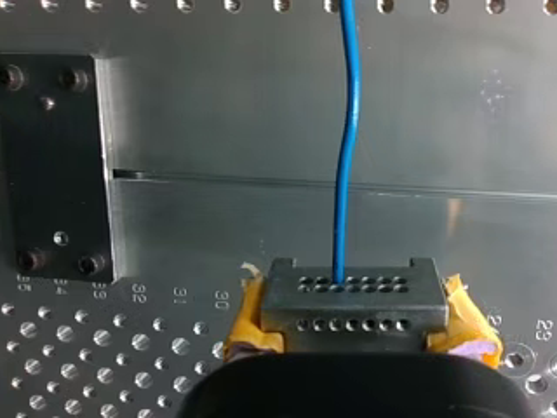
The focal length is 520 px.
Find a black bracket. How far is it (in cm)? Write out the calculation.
Pixel: (44, 82)
Opposite edges: (41, 54), (69, 278)
Size in pixels = √((69 − 41)² + (278 − 54)²) = 226 px
Real size ≈ 9.8 cm
Depth = focal length × real size / size in pixels = 520 × 9.8 / 226 = 22.5 cm
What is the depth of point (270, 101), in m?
0.21
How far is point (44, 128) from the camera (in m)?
0.23
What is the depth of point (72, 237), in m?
0.24
